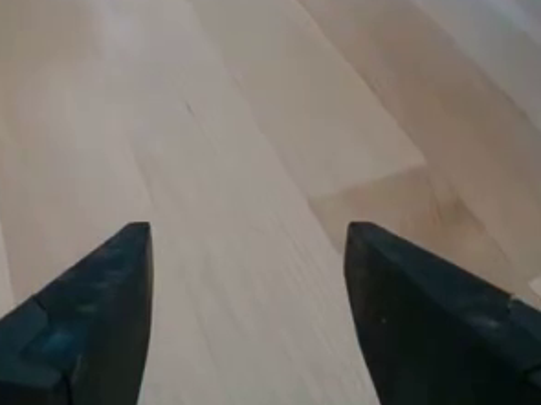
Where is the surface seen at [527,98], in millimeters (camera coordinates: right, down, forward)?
(98, -41, 241)

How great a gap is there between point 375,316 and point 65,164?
0.13 metres

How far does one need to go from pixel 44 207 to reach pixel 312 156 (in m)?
0.09

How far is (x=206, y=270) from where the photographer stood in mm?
178

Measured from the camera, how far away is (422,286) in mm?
81

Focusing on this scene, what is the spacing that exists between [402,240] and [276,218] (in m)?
0.10

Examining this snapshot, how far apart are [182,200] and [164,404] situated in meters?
0.07

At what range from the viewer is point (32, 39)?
0.756 feet

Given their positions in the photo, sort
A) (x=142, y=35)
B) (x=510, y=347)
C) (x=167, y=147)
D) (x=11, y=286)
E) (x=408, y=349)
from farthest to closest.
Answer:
(x=142, y=35) → (x=167, y=147) → (x=11, y=286) → (x=408, y=349) → (x=510, y=347)

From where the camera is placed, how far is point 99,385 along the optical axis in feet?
0.22

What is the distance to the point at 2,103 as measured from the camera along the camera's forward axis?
0.681ft

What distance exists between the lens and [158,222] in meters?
0.19

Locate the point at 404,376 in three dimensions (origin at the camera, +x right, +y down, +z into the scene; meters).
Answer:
(0.018, 0.024, 0.089)

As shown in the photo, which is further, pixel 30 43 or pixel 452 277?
pixel 30 43

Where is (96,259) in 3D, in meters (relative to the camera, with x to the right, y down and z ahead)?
(-0.026, 0.008, 0.086)

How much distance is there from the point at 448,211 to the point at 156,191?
0.10 m

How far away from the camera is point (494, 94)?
0.788 ft

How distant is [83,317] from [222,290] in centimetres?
10.7

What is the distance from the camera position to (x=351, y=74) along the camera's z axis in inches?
9.38

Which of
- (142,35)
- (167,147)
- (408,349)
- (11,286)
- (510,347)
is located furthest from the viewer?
(142,35)

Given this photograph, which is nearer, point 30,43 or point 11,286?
point 11,286

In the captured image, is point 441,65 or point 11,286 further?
point 441,65

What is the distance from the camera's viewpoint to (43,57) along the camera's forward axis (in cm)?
22.4
